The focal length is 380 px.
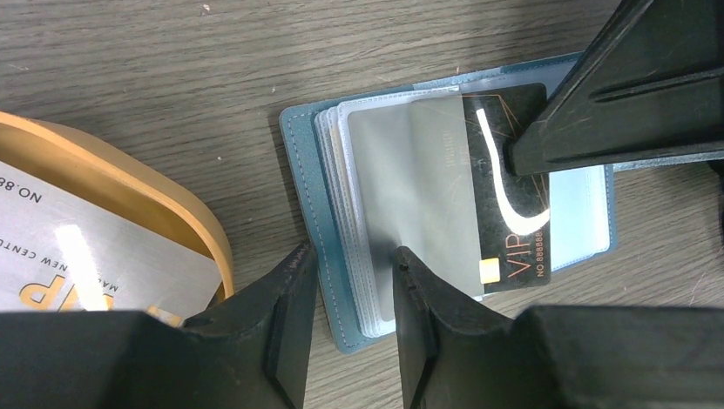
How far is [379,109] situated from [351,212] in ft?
0.134

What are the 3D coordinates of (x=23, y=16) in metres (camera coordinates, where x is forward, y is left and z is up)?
(0.117, 0.106, 0.059)

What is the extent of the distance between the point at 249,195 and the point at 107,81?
0.198 ft

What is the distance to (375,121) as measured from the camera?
142 millimetres

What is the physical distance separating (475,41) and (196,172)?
0.129 meters

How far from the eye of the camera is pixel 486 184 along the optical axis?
0.507ft

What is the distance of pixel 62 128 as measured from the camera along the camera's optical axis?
103mm

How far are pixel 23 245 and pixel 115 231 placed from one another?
2.4 cm

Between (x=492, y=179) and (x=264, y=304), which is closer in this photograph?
(x=264, y=304)

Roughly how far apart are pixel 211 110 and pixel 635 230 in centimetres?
22.9

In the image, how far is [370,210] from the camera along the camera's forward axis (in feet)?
0.485

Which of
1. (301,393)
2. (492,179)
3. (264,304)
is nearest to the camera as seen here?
(264,304)

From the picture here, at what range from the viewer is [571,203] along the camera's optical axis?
7.07 inches

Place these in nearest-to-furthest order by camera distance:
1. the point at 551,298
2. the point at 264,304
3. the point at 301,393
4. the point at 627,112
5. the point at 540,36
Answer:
1. the point at 264,304
2. the point at 301,393
3. the point at 627,112
4. the point at 540,36
5. the point at 551,298

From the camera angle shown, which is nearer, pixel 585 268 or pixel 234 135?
pixel 234 135

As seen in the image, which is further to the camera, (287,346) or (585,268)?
(585,268)

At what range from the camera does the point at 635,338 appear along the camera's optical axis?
0.033m

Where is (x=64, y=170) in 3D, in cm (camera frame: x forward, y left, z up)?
(12.1, 9.7, 1.1)

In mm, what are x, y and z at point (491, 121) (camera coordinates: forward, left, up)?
(150, -52, 33)

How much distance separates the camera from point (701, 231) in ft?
0.754

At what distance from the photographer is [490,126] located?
0.494ft

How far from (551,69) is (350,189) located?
0.362ft

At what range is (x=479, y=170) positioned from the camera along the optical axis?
15.3cm
